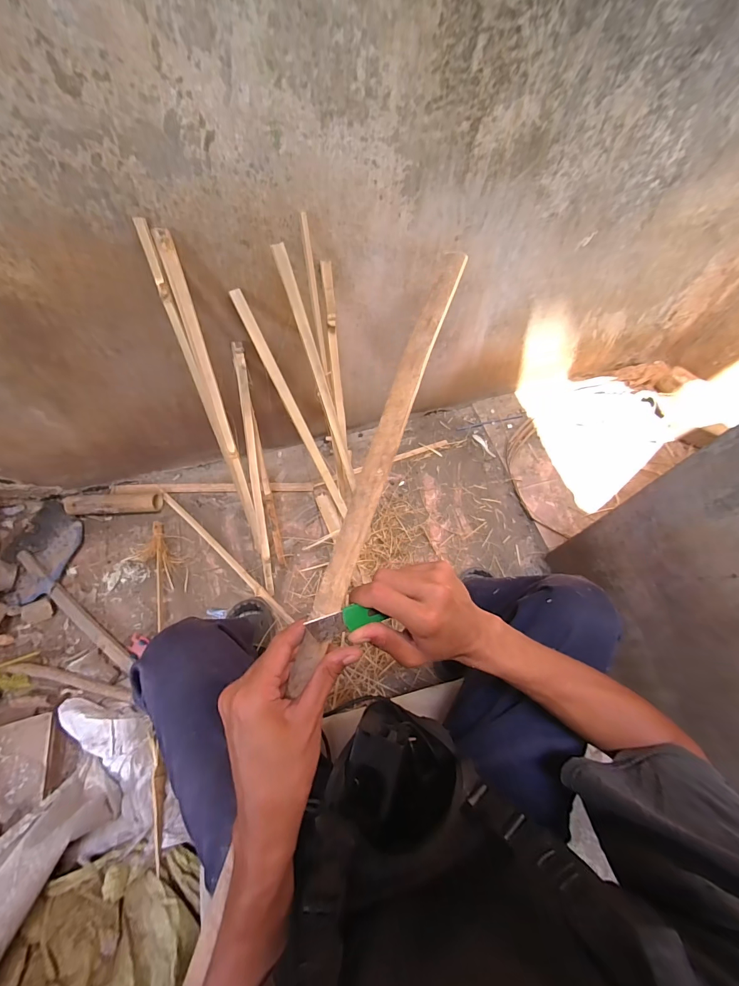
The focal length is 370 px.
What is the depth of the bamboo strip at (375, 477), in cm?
31.2
